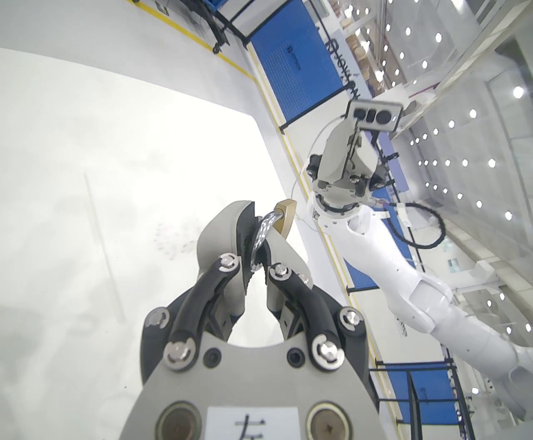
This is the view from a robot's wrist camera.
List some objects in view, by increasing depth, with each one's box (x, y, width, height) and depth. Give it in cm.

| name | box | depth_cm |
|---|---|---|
| blue partition panel | [252, 0, 91, 120] | 289.0 |
| blue partition panel | [386, 362, 72, 63] | 362.3 |

